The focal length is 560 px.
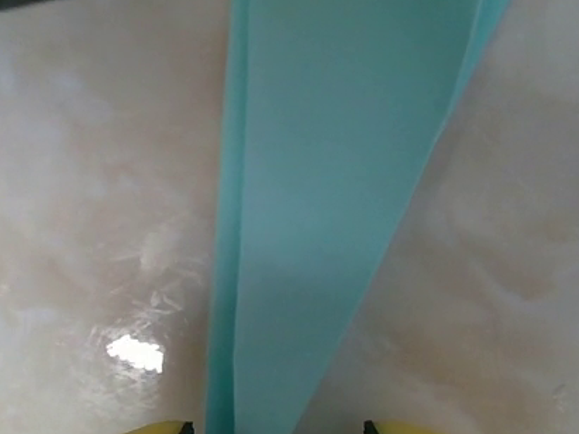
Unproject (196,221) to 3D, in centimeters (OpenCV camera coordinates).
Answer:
(-1.6, 0.1, 9.8)

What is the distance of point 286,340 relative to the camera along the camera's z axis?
0.319ft

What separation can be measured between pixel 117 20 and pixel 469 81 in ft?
0.20

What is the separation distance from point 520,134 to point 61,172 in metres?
0.08

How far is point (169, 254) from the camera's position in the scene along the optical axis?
0.10 meters

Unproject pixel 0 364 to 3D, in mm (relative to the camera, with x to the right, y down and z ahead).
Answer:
(-56, 29, 105)

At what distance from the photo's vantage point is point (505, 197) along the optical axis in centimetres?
9.1

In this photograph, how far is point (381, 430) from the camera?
0.08 m

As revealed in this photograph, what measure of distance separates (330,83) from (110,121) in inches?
1.55

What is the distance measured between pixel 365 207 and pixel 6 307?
0.231 ft

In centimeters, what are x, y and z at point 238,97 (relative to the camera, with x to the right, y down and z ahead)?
(-0.9, -2.0, 9.6)

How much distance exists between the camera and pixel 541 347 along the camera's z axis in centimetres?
9.1

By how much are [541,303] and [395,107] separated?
40 millimetres

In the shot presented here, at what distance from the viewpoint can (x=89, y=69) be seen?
0.10 meters

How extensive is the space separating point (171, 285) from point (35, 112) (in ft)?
0.13

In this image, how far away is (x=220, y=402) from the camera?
0.325ft

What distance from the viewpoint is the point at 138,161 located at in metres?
0.10

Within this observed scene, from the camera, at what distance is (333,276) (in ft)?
0.31
